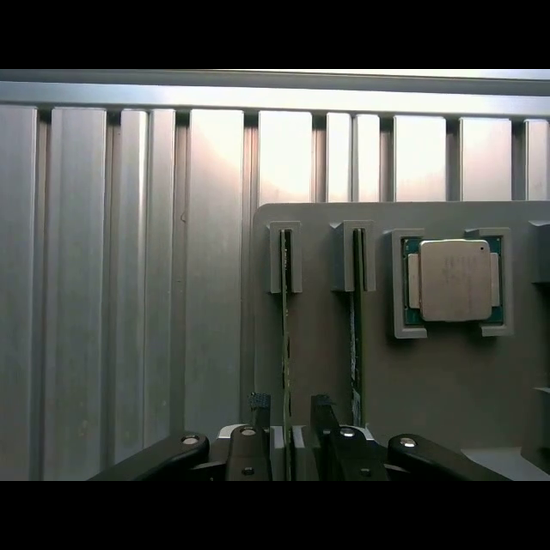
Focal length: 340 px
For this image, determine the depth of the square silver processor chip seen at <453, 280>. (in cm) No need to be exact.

18 cm

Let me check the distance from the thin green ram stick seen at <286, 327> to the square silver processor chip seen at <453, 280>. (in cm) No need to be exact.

9 cm

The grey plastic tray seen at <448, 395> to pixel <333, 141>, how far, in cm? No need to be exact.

16 cm

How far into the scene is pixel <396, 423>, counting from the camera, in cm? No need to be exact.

19 cm

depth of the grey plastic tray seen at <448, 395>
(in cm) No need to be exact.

19 cm

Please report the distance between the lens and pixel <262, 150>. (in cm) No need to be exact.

20 cm

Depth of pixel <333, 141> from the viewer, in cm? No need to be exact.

20 cm

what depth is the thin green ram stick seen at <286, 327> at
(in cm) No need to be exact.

17 cm

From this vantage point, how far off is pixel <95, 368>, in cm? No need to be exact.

19 cm

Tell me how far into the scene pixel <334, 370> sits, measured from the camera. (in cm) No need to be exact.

19 cm

